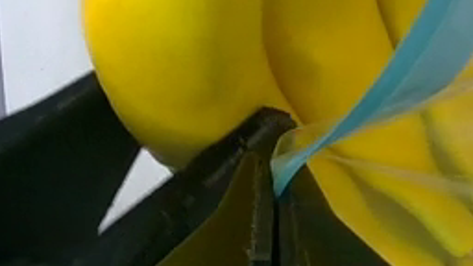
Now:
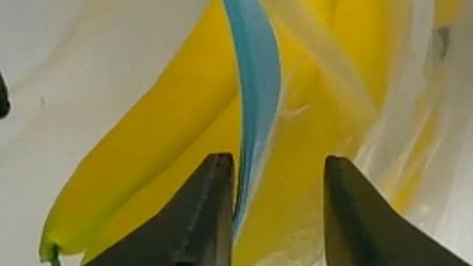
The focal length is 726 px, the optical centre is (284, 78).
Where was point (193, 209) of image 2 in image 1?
on the gripper
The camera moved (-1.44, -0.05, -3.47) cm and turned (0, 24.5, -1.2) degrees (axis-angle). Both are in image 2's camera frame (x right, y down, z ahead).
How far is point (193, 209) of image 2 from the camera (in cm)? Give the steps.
In image 1: it moves with the camera, so can't triangulate
Depth by eye: about 11.1 cm
